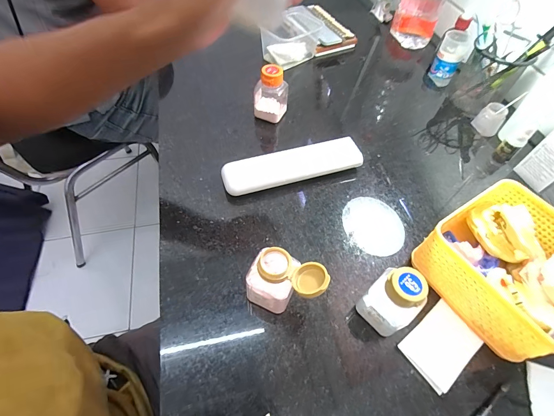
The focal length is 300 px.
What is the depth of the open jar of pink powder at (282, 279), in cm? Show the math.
Edge pixels: (251, 263), (323, 292)
Real span ≈ 7.0 cm
Apparent span = √((323 - 251)² + (292 - 263)²) = 78 px
Distance = focal length × real span / apparent span = 300 × 7.0 / 78 = 26.9 cm
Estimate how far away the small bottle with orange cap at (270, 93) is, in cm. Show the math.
Edge pixels: (273, 63), (269, 122)
Real span ≈ 8.6 cm
Apparent span = √((273 - 269)² + (122 - 63)²) = 59 px
Distance = focal length × real span / apparent span = 300 × 8.6 / 59 = 43.7 cm
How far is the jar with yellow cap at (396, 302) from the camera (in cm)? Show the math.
Edge pixels: (420, 273), (370, 325)
Real span ≈ 6.4 cm
Apparent span = √((420 - 370)² + (325 - 273)²) = 72 px
Distance = focal length × real span / apparent span = 300 × 6.4 / 72 = 26.7 cm
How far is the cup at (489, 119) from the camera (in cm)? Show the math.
Edge pixels: (503, 104), (477, 133)
Real span ≈ 6.2 cm
Apparent span = √((503 - 477)² + (133 - 104)²) = 39 px
Distance = focal length × real span / apparent span = 300 × 6.2 / 39 = 47.7 cm
